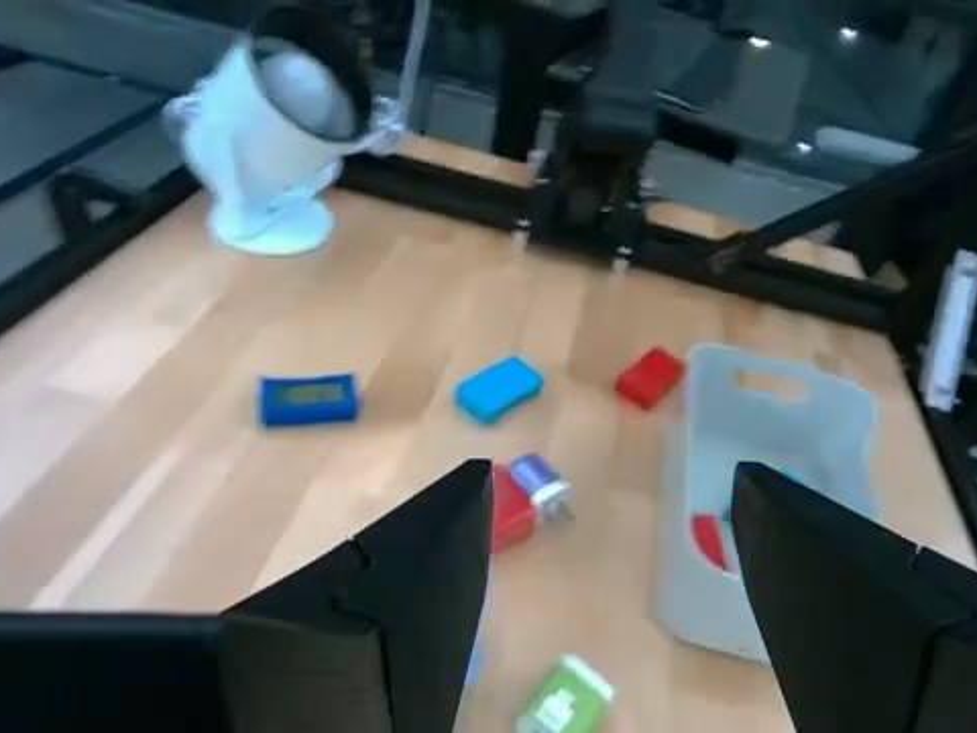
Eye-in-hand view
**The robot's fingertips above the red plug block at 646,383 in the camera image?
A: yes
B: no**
B

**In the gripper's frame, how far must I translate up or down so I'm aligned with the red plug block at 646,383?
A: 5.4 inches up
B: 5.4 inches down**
B

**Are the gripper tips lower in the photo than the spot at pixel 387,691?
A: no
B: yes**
A

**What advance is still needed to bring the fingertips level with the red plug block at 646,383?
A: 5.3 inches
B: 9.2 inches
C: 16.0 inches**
C

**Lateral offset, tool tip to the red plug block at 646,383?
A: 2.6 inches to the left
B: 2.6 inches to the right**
B

